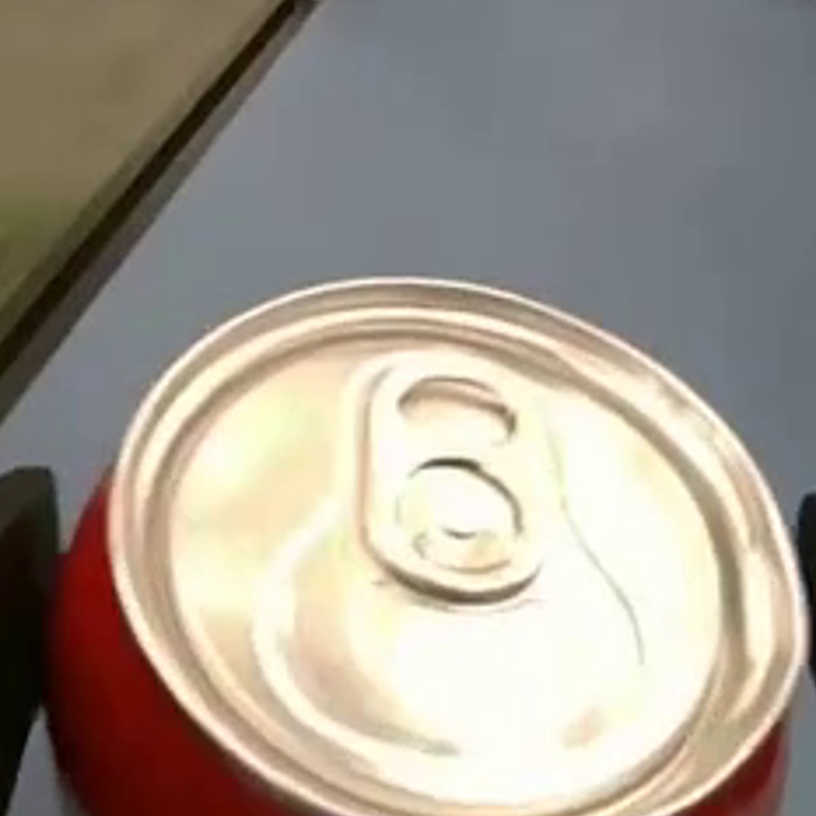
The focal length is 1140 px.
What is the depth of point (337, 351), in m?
0.096
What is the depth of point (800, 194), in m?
0.352
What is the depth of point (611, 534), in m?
0.088
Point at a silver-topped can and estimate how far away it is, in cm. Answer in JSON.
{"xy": [429, 642], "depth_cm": 7.9}
